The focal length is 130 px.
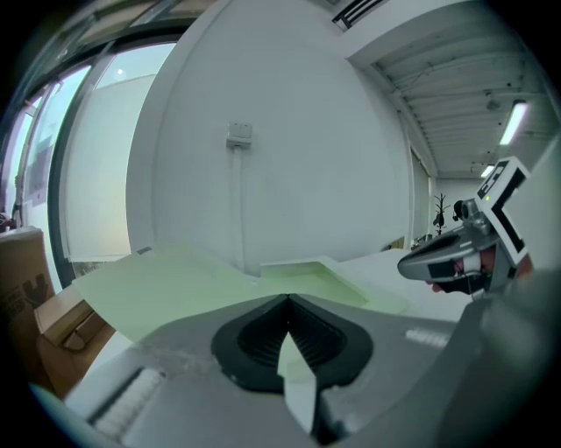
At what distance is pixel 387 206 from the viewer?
0.916 metres

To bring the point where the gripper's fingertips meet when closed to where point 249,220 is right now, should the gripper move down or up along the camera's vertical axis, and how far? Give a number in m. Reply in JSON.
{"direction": "up", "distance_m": 0.077}

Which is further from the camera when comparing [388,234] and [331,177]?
[388,234]

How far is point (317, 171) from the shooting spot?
567mm

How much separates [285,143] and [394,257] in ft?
2.428

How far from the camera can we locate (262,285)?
1.287 feet

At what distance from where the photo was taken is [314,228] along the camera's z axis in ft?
1.911

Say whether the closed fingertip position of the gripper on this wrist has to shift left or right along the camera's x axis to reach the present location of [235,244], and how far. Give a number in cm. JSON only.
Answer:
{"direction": "left", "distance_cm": 17.7}

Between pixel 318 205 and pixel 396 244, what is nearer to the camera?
pixel 318 205

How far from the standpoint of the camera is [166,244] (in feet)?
1.109

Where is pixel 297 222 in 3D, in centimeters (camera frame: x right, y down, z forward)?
(5.5, -2.1, 54.1)

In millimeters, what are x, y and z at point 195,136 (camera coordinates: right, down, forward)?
(-297, -303, 339)

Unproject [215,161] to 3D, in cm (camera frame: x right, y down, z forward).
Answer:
(-23.0, -22.1, 38.3)

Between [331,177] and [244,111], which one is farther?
[331,177]

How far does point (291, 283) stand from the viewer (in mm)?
401

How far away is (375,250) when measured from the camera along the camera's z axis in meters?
0.873

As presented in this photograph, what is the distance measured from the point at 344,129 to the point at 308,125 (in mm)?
279

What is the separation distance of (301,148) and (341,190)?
0.965ft

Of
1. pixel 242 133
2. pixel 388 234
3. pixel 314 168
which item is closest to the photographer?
pixel 242 133

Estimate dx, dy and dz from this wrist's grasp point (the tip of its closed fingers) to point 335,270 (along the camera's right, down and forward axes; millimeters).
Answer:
(141, 74, 254)

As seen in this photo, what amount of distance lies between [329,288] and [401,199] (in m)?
1.359

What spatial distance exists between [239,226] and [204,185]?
0.180 m

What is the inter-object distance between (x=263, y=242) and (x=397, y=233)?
1319 millimetres

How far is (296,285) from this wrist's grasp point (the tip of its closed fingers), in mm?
312

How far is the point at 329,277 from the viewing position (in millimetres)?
405

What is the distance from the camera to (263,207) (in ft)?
1.559

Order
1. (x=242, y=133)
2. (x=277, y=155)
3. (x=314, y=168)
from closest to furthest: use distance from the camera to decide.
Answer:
(x=242, y=133)
(x=277, y=155)
(x=314, y=168)
